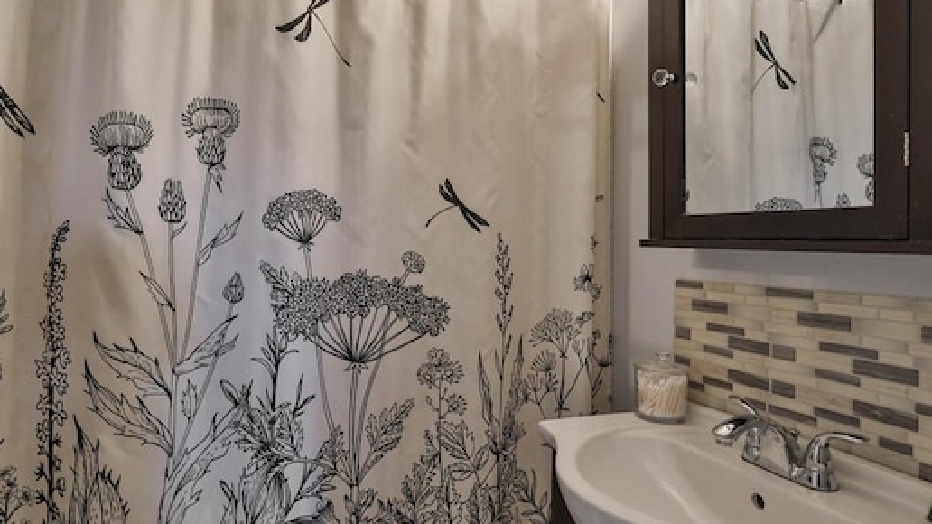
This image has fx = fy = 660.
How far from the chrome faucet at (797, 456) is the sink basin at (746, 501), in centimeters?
7.9
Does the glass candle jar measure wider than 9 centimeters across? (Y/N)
N
